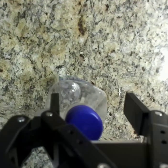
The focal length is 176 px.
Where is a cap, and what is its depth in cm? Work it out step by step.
Pixel: (84, 121)
Opposite edges: (70, 108), (102, 132)
Size in pixels = sqrt((102 - 70)**2 + (132 - 108)**2) = 40 px
Physical size ~ 3.1 cm
Distance = focal length * physical size / size in pixels = 176 * 3.1 / 40 = 13.6 cm
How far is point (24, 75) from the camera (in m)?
0.31
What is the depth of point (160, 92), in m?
0.32
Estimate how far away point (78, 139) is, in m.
0.09
